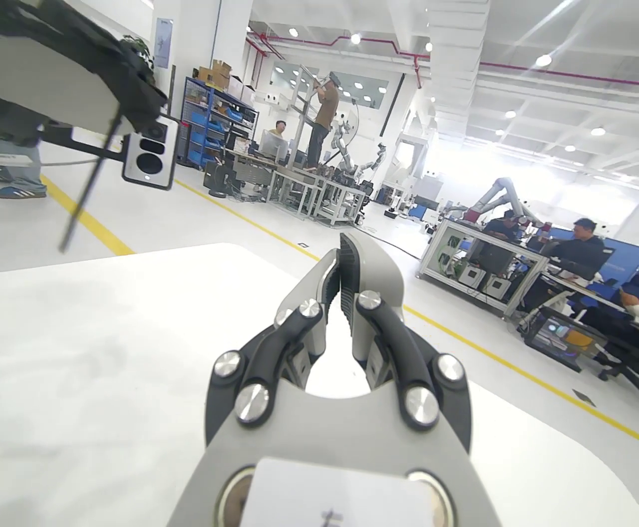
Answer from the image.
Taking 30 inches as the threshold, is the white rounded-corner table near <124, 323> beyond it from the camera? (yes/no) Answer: No
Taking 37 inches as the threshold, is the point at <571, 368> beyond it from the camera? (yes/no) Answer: Yes
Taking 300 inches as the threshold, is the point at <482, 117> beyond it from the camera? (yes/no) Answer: No
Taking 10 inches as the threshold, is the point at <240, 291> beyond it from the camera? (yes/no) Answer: Yes
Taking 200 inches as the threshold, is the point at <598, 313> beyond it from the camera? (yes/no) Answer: No
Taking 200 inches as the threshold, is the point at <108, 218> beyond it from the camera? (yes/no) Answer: No
